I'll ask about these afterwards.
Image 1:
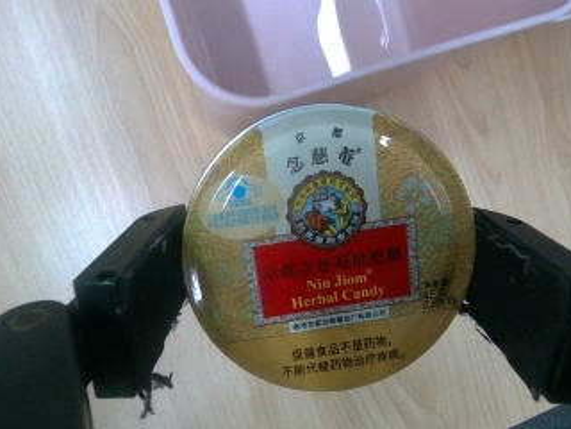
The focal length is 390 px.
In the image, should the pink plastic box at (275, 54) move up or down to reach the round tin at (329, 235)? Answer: down
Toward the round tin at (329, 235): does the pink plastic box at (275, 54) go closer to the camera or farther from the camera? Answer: closer
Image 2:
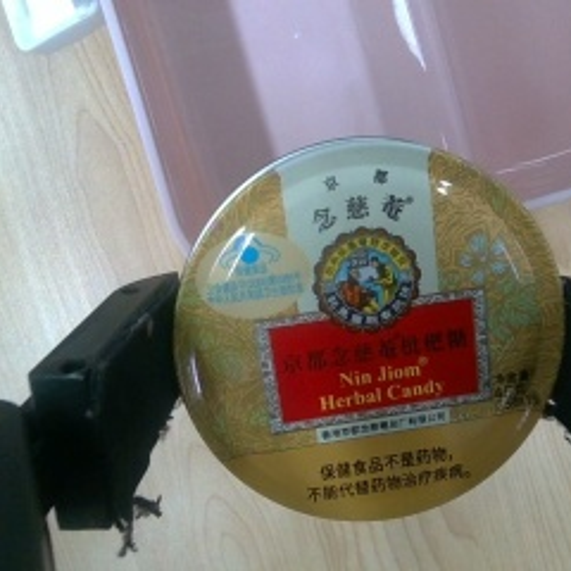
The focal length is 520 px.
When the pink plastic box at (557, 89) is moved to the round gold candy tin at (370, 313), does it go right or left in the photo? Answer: left
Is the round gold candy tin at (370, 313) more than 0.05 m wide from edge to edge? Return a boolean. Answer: true
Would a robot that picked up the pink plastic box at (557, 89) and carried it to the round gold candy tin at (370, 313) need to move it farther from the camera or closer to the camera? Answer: closer
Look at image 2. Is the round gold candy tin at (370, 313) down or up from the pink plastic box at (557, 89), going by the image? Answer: down
